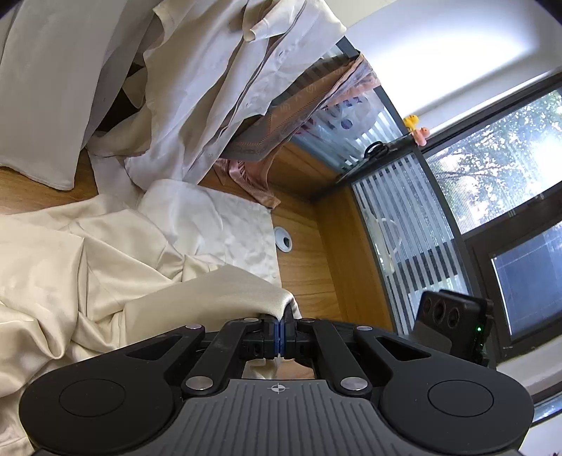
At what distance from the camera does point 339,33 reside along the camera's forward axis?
0.287 metres

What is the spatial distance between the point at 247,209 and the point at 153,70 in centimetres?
34.3

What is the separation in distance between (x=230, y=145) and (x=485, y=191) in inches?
56.79

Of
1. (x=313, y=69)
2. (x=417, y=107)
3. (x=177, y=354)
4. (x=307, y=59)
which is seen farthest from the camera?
(x=417, y=107)

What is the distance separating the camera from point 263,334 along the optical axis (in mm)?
101

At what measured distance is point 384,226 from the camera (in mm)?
618

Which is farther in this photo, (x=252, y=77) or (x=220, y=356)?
(x=252, y=77)

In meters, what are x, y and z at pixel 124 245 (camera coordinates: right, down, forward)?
(-0.190, 0.002, 0.288)

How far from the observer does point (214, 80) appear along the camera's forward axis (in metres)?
0.291

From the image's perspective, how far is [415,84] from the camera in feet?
3.653

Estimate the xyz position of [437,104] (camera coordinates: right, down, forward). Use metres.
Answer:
(0.981, -0.858, 1.236)

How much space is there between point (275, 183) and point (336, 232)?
0.688ft

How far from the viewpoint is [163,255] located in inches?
12.79

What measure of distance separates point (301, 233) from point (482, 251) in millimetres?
1152

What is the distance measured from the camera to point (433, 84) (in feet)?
3.624

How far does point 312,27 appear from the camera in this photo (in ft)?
0.863

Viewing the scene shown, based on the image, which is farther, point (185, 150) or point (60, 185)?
point (185, 150)
